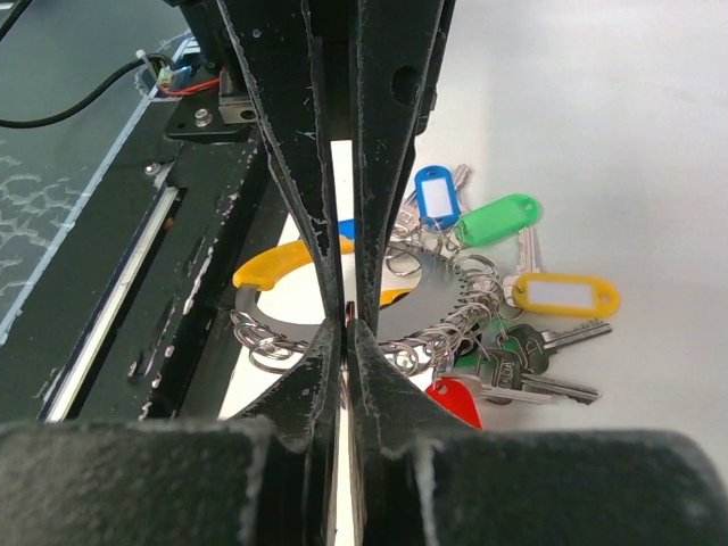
Left or right of the gripper: the yellow key tag seen at column 548, row 292?
[a] left [b] right
Answer: b
Left or right of the gripper: the blue tag seen at column 435, row 176?
[a] left [b] right
Answer: b
Left or right of the gripper: the red tag seen at column 447, row 391?
[a] right [b] left
Answer: a
if the hand moves 8.8 cm straight ahead, does it still fall short of the blue tag seen at column 435, row 176
[a] No [b] Yes
Answer: b
How far ahead of your fingertips is the yellow key tag seen at column 548, row 292, counting only the way the gripper faces?
[a] 4.4 cm [b] 6.3 cm
Answer: b
